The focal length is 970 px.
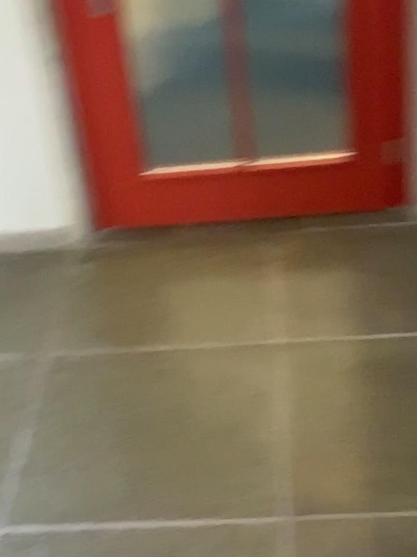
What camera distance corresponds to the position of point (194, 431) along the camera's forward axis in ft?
8.92

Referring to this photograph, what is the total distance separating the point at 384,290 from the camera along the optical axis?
3156mm

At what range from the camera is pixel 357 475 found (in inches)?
99.1

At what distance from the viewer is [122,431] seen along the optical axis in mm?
2744

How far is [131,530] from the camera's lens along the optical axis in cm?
245

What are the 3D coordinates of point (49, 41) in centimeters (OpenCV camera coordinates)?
(-54, -79, 318)

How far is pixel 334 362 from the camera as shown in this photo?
2889 mm

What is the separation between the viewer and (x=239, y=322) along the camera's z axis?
3101mm

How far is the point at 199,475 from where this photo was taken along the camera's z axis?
2.58 meters

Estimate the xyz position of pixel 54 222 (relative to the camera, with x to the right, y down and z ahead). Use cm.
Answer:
(-57, -21, 357)

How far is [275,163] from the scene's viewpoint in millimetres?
3491

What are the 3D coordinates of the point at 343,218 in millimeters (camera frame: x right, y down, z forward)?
(489, -219, 3511)
